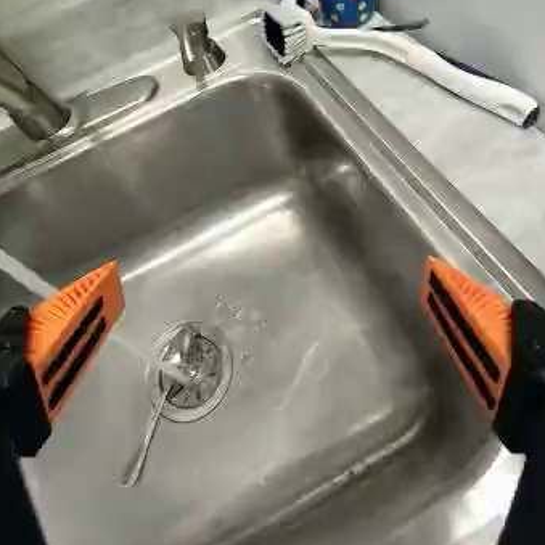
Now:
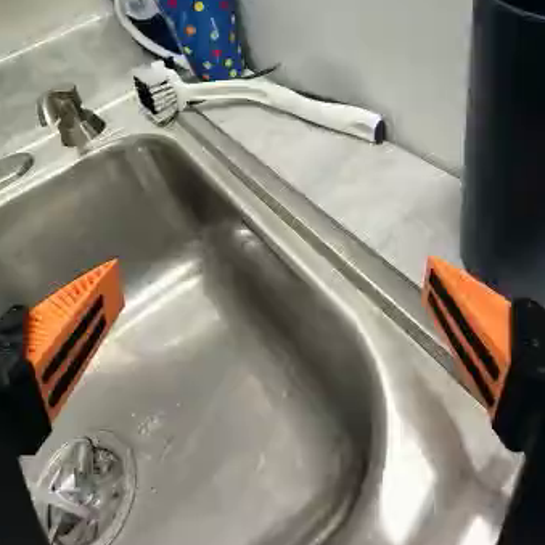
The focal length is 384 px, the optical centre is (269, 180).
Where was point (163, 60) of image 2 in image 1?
out of view
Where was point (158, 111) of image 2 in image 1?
[286, 54]
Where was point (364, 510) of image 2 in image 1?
[484, 459]
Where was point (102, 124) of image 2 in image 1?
[222, 56]
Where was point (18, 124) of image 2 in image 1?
[140, 42]
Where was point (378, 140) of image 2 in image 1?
[526, 125]
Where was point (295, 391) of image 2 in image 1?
[376, 327]
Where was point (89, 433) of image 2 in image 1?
[191, 321]
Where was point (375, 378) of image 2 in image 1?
hidden
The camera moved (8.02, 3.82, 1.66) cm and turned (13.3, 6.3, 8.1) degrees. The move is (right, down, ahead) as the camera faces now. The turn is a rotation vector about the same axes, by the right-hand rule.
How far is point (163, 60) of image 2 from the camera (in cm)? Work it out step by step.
In image 1: out of view, so can't triangulate
Depth ≈ 45.6 cm
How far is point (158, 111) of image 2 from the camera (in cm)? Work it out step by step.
In image 1: (286, 54)
Lens distortion: small
With the camera's turn undone = (286, 54) rotated by (-13.3, -6.3, -8.1) degrees = (233, 149)
Disparity in x = 233 − 158 = 75 px
Pixels from centre = 233 − 269 = -36 px
Depth = (focal length × move right − pixels from centre × move ahead) / disparity = (384 × 8.02 − (-36) × 1.66) / 75 = (3079.68 − (-59.76)) / 75 = 3139.44 / 75 = 41.9 cm
